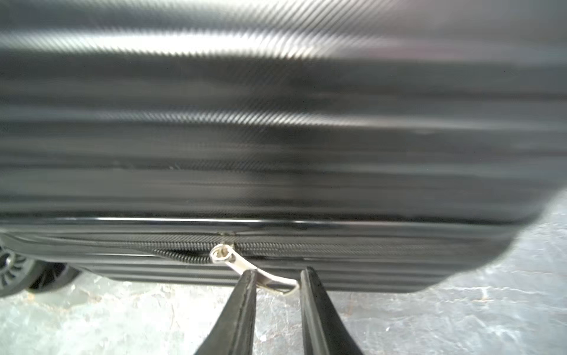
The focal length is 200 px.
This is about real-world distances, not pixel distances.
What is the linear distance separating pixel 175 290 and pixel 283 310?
4.26 inches

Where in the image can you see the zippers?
[307, 247]

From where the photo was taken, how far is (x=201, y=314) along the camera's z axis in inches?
7.26

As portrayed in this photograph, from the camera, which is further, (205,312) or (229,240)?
(205,312)

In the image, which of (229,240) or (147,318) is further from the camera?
(147,318)

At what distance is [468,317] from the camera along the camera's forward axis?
18.3 cm

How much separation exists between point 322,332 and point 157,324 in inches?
7.45

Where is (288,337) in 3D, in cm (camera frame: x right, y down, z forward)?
(0.9, 13.4, 17.3)

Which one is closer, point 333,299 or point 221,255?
point 221,255

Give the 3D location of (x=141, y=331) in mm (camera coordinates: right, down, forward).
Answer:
(-123, 131, 176)

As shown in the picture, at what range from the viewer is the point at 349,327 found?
17.8 centimetres

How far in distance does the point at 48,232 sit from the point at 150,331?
0.410 feet

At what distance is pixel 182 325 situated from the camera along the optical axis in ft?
0.588

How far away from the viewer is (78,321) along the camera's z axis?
0.181m

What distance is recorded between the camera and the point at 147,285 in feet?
0.657

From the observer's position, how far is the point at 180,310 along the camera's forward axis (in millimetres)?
187

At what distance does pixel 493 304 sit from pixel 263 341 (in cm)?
22.1

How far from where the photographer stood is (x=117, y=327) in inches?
7.00
